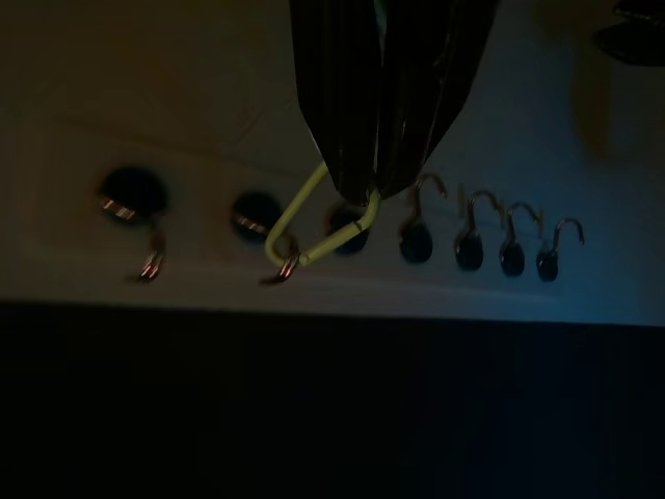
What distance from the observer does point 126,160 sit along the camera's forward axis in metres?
0.12

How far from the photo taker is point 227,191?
0.14 m

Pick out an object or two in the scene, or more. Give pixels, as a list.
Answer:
- yellow-green carabiner [317, 222]

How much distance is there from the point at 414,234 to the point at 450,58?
0.13m

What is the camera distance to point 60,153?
0.382 feet

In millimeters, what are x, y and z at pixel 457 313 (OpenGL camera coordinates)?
(63, -29, -209)

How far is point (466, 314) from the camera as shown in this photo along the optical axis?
212 mm

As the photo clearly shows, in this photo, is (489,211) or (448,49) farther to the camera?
(489,211)

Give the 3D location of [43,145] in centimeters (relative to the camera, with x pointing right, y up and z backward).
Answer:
(-8.1, 3.1, -11.4)

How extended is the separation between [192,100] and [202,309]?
7.0 cm

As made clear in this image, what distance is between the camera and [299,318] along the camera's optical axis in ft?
0.53

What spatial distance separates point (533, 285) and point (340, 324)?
0.443 ft

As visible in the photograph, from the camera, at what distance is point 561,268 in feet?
0.84

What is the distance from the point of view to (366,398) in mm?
179

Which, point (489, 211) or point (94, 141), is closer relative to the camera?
point (94, 141)

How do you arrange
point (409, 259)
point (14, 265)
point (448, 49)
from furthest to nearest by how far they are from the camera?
point (409, 259) > point (14, 265) > point (448, 49)

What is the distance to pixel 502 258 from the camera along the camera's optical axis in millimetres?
226

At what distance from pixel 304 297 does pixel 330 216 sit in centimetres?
3.4
